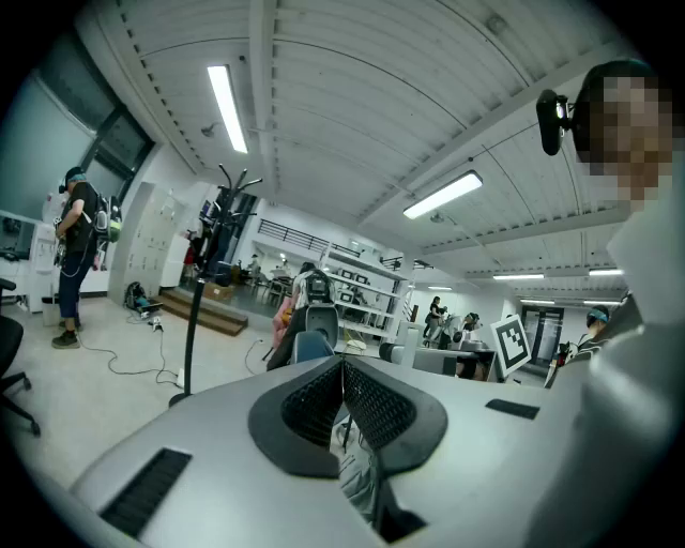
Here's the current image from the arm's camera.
Where in the image do you see the coat rack, and how far from the camera (in m)? It may not be in the frame, in which case answer "null".
Answer: (x=196, y=305), 0.79 m
